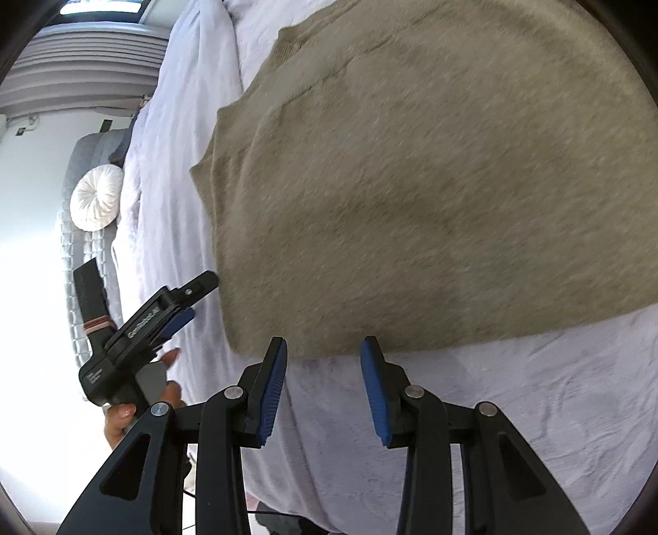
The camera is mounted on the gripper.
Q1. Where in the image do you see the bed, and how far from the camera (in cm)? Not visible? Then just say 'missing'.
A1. x=513, y=411, 9 centimetres

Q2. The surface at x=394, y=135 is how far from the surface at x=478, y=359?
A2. ~13 centimetres

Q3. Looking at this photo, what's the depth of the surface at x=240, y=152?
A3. Depth: 21 centimetres.

